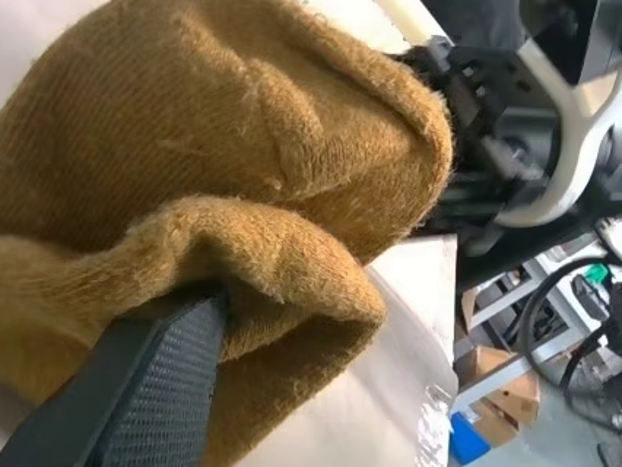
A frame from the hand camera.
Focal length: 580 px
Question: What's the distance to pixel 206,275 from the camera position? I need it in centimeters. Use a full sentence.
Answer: From where the picture was taken, pixel 206,275 is about 9.2cm away.

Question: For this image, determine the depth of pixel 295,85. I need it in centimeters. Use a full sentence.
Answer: From the lens, pixel 295,85 is about 10.2cm away.

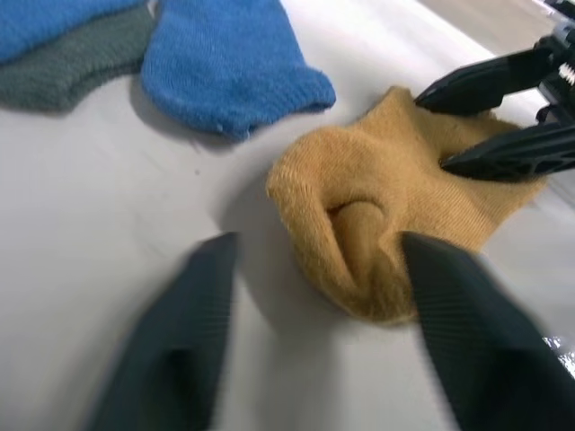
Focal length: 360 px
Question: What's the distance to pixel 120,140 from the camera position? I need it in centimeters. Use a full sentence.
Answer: From where the picture was taken, pixel 120,140 is about 13.8cm away.

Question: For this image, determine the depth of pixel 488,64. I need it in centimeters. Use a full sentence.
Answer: From the lens, pixel 488,64 is about 19.3cm away.

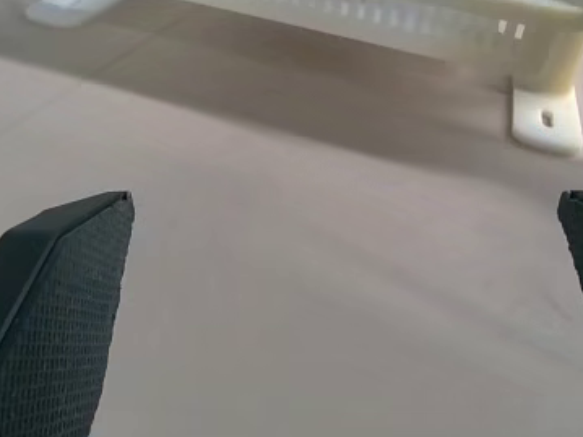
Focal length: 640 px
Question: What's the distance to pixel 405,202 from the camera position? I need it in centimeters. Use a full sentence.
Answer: From where the picture was taken, pixel 405,202 is about 33.6cm away.

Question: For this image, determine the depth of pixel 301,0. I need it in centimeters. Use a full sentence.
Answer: From the lens, pixel 301,0 is about 36.1cm away.

